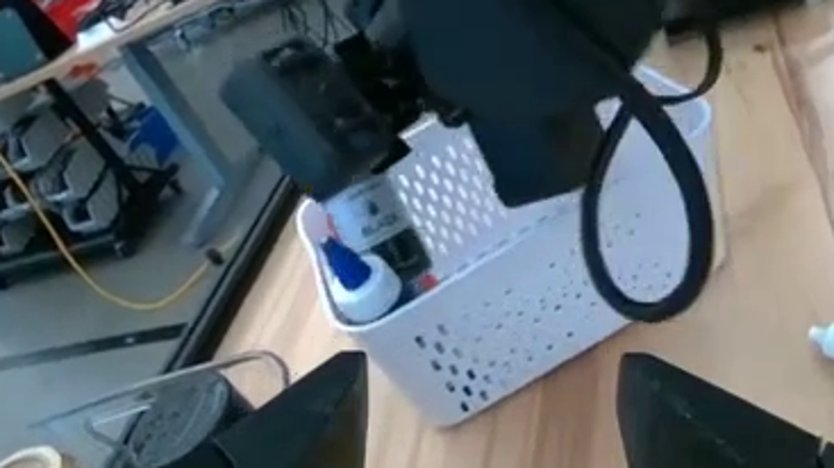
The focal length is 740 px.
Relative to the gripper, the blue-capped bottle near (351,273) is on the left.
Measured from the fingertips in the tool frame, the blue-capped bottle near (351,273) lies 1.8 inches to the left, 2.2 inches down and 7.7 inches forward.
